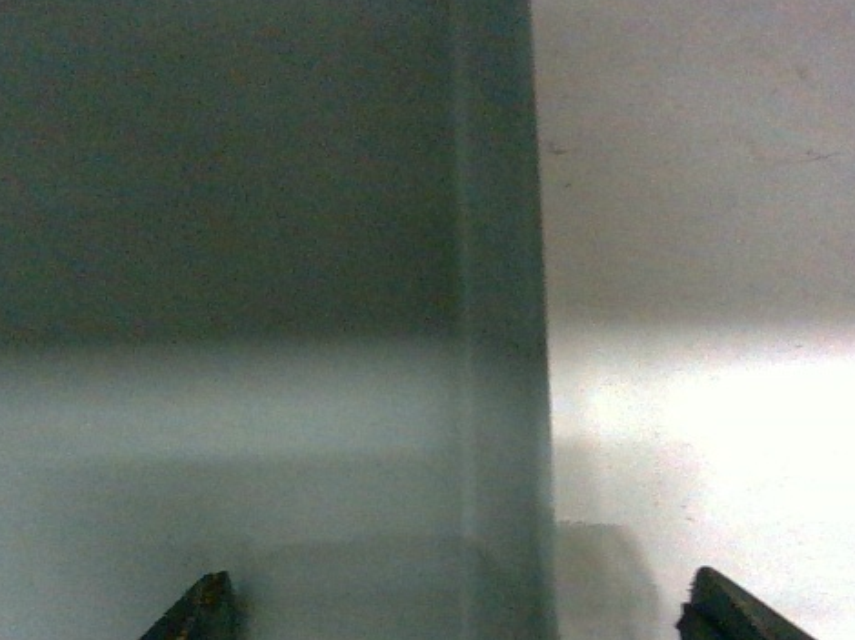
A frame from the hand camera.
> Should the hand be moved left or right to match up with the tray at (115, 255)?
left
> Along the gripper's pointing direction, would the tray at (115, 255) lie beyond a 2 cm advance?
Yes.
